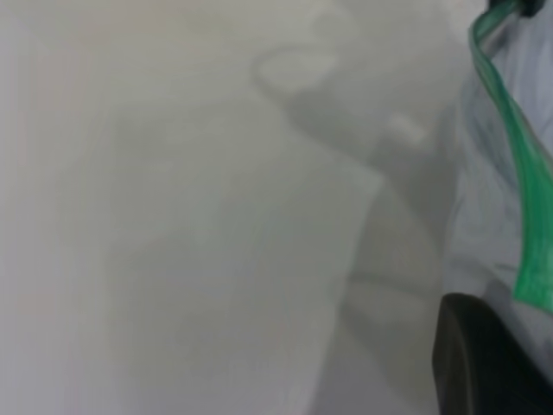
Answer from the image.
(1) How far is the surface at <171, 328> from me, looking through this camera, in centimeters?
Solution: 28.4 cm
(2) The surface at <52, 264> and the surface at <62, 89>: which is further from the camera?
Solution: The surface at <62, 89>
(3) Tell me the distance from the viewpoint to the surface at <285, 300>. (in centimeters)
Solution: 29.1 cm
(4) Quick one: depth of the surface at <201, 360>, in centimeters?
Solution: 27.6 cm
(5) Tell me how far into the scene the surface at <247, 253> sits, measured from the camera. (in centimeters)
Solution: 30.3 cm
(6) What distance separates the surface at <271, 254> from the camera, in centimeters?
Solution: 30.3 cm
